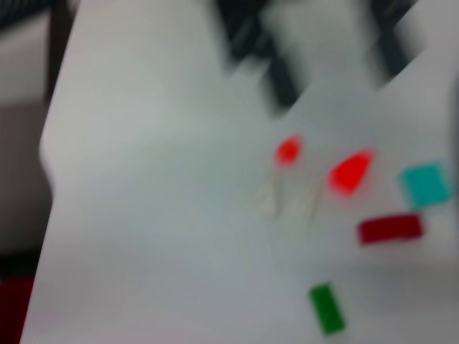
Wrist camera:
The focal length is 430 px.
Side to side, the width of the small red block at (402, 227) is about 17 mm.
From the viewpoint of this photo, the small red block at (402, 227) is 335 mm away.
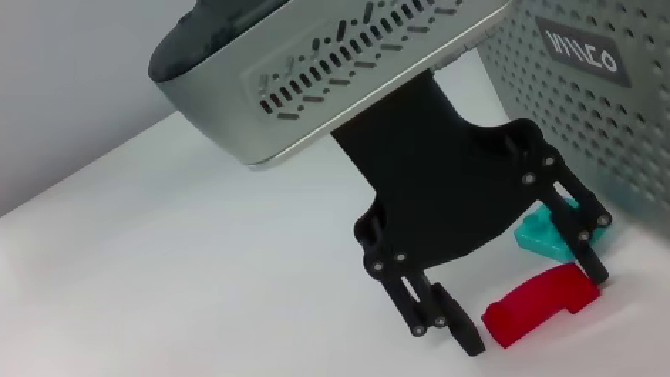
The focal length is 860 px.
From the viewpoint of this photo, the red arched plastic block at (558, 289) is 366 mm away.
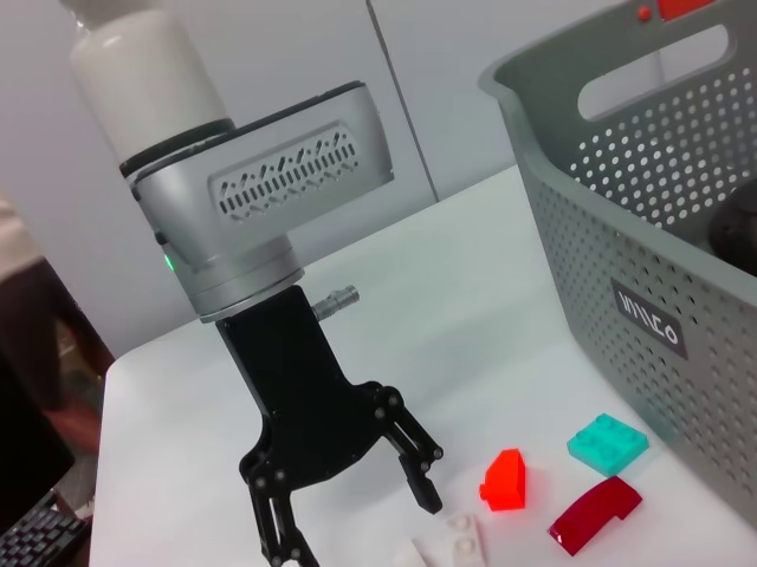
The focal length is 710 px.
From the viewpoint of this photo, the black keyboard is 810 mm away.
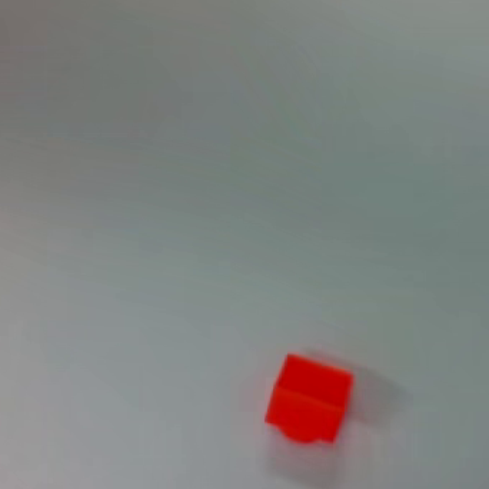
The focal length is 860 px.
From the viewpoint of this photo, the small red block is 178 mm away.
